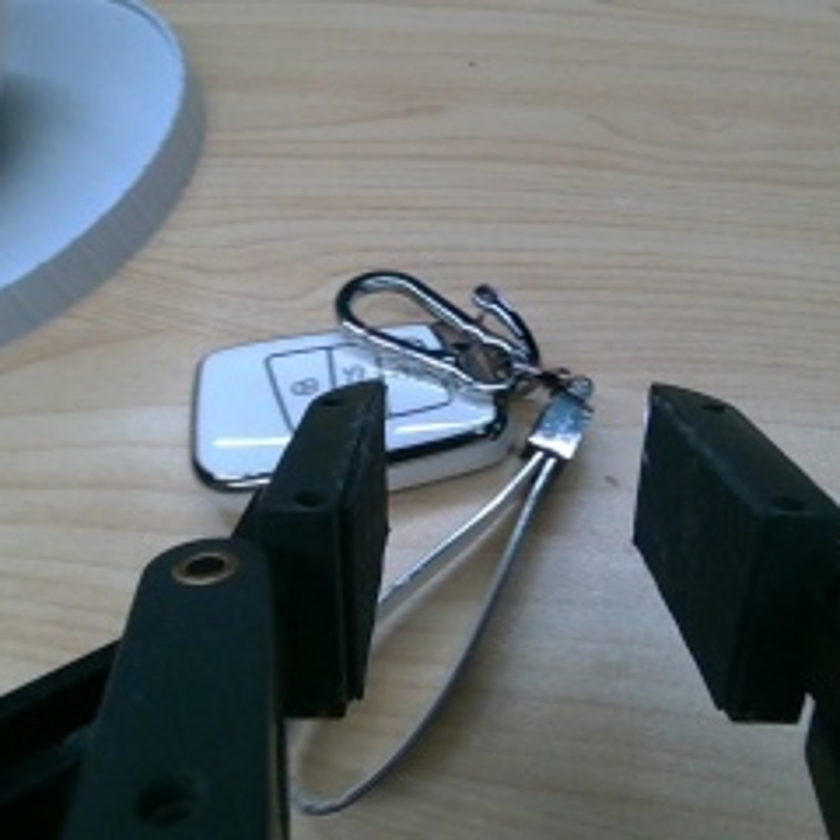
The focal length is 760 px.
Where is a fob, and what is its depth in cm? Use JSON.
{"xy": [260, 379], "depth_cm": 16.3}
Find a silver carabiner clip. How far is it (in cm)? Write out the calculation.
Pixel: (488, 358)
Endpoints: (352, 280), (536, 365)
Span in the image = √((536 − 352)² + (365 − 280)²) = 203 px
Real span ≈ 4.6 cm
Depth = focal length × real span / span in the image = 760 × 4.6 / 203 = 17.2 cm
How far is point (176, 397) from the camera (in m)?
0.183
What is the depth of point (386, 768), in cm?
13.2
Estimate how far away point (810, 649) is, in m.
0.075
